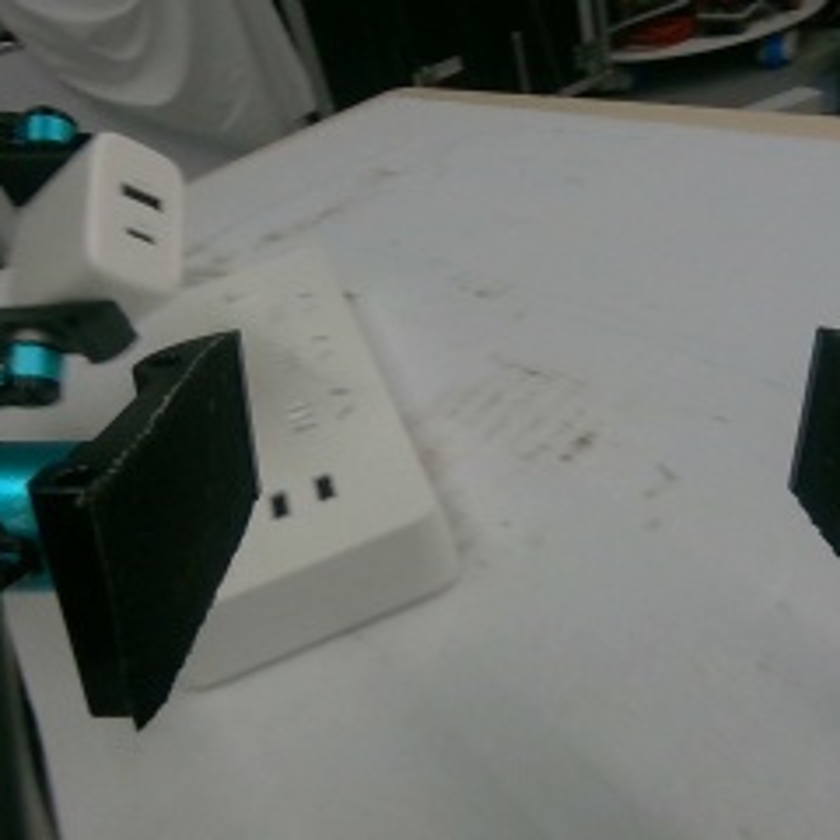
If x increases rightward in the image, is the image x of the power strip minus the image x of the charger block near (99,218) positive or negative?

Positive

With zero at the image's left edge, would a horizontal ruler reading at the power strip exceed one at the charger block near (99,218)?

Yes

